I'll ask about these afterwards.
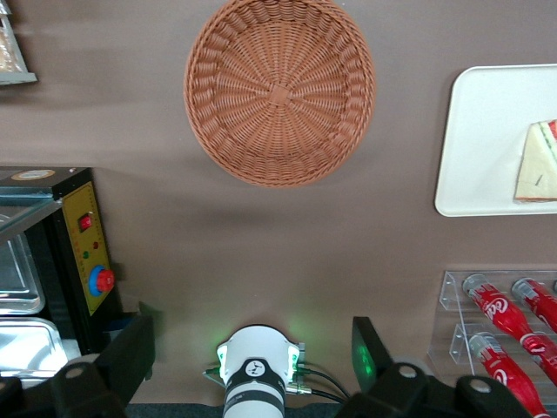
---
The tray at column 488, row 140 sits 59.7 cm from the camera.
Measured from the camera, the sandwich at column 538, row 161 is 57.4 cm away.
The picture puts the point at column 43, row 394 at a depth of 10.0 cm.
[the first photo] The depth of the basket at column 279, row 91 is 55.5 cm.
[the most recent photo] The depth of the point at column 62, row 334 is 60.9 cm.
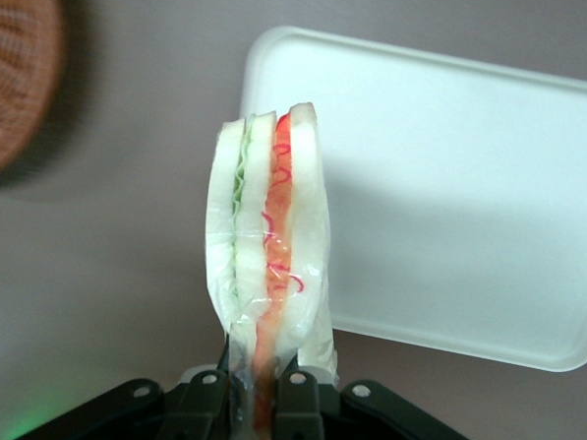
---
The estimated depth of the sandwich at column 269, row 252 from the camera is 14.1 cm.
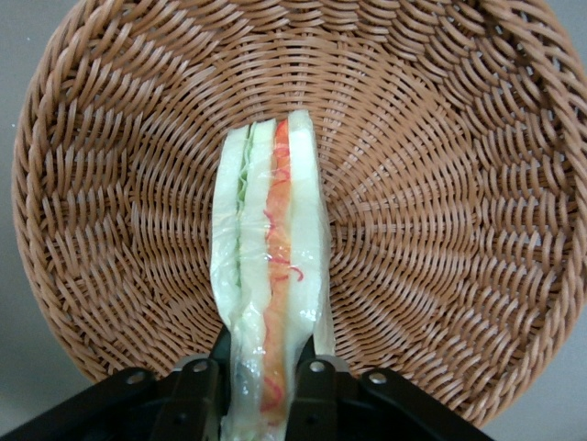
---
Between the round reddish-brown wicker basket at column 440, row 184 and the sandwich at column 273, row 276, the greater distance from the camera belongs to the round reddish-brown wicker basket.
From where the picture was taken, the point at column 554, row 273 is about 17.8 cm away.
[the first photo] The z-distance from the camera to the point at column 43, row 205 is 49.1 cm.
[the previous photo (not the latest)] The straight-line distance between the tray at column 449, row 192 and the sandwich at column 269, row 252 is 25.5 cm.
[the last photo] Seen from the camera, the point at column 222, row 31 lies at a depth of 18.5 cm.
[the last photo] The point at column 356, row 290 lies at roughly 22.7 cm from the camera.
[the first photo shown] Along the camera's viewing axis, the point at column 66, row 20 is 52.3 cm out.
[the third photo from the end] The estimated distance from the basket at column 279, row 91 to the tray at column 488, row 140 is 38.1 cm.
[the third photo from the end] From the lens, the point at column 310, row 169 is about 57.6 cm away.
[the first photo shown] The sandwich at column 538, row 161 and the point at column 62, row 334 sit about 89.3 cm from each other.
